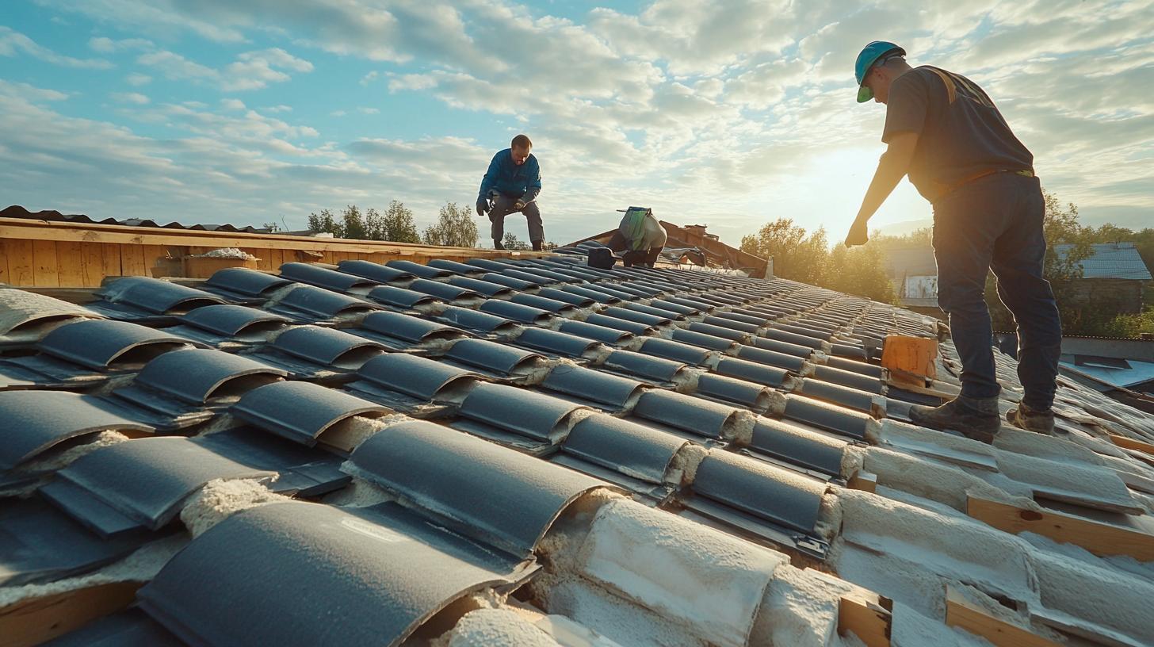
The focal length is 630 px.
Query: So how far away from us is the dark t-shirt in this picture?
Result: 2.51 meters.
Query: Which one is less deep in the scene, pixel (767, 518) or the work trousers at (1017, 268)?
Result: Pixel (767, 518).
Query: the depth at the work boot at (961, 417)?
Result: It's about 2.45 meters away.
Query: Depth reading at the roofer in dark shirt at (967, 229)?
Result: I'd say 2.56 meters.
Query: How much farther from the viewer is pixel (972, 411) than pixel (960, 549)?
Result: Pixel (972, 411) is farther by 0.95 meters.
Query: Depth of pixel (1003, 177) from the viewer?
Result: 2.51 meters, roughly.
Query: Kindly provide the distance between the work boot at (961, 417) and the work trousers at (1017, 268).
Result: About 0.74 meters apart.
Query: need distance pixel (1003, 177) to pixel (972, 411)
Result: That's roughly 0.94 meters.
